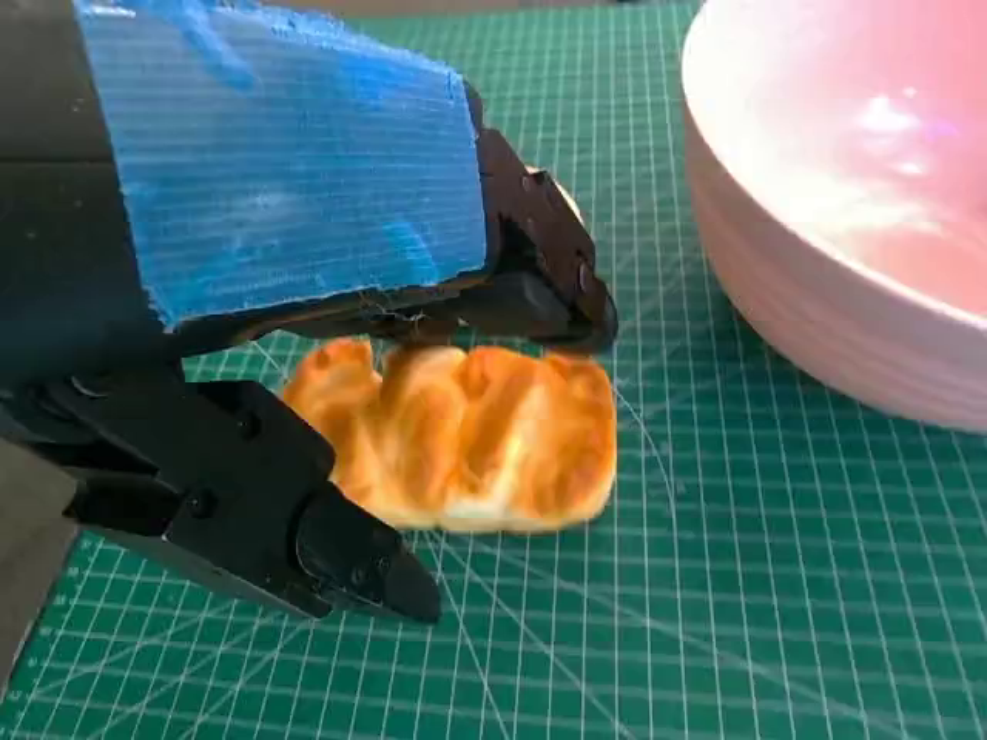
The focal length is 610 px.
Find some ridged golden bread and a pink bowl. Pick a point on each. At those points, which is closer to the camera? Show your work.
Ridged golden bread: at (463, 432), depth ~ 18.4 cm
Pink bowl: at (864, 185), depth ~ 25.4 cm
Comparison: 18.4 < 25.4
Closer to the camera: ridged golden bread
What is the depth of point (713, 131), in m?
0.168
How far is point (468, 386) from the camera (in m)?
0.190
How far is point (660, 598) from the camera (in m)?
0.191
